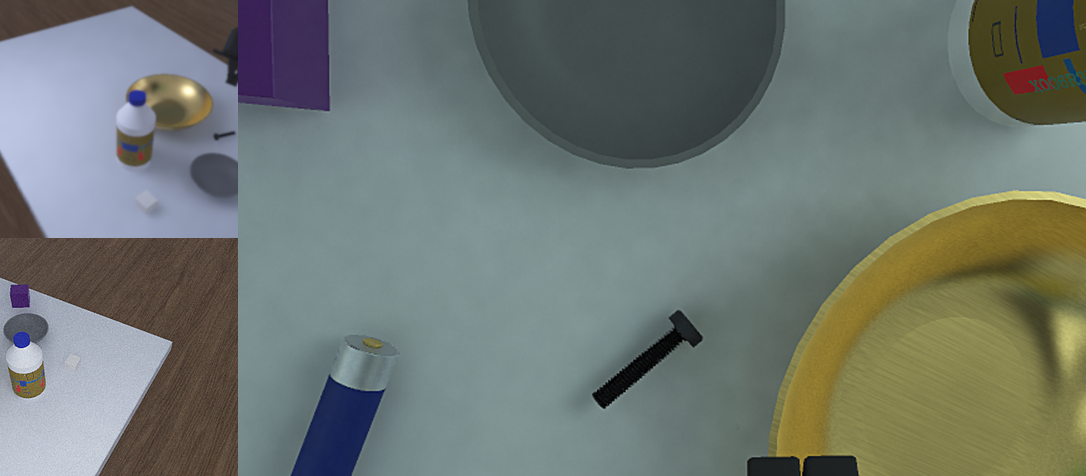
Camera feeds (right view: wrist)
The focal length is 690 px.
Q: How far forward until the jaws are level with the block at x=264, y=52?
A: 10.9cm
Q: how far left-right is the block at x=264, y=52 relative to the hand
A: 13.7cm left
